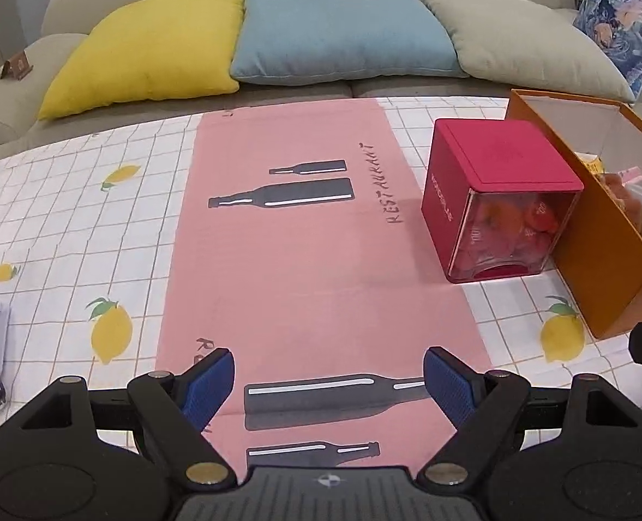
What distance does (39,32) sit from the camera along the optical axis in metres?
1.199

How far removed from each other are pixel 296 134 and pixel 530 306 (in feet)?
1.302

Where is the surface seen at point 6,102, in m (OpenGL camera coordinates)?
(-0.767, 0.380, -0.709)

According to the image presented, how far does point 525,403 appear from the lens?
0.271ft

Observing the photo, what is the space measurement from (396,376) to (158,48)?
68.9cm

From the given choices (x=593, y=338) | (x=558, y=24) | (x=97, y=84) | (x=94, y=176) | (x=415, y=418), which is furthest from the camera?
(x=558, y=24)

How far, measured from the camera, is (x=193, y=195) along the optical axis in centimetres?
49.2

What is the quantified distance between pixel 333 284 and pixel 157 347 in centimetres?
17.9

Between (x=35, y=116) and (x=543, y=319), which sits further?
(x=35, y=116)

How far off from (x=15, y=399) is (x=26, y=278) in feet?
0.547

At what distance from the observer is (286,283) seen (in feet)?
1.302

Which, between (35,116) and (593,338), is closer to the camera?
(593,338)

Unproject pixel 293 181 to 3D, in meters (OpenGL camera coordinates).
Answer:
(-0.034, 0.100, -0.503)

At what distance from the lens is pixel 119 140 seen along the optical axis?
596mm

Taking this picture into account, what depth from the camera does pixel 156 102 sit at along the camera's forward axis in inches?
27.08

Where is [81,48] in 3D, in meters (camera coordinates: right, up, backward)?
(-0.521, 0.457, -0.679)

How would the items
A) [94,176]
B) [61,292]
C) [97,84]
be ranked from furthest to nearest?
[97,84] → [94,176] → [61,292]

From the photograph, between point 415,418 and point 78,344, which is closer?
point 415,418

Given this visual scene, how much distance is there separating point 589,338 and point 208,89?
2.222ft

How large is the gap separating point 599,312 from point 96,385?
1.577 ft

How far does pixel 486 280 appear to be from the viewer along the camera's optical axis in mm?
390

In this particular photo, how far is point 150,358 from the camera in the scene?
34.1cm

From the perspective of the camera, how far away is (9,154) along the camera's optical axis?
0.662 metres
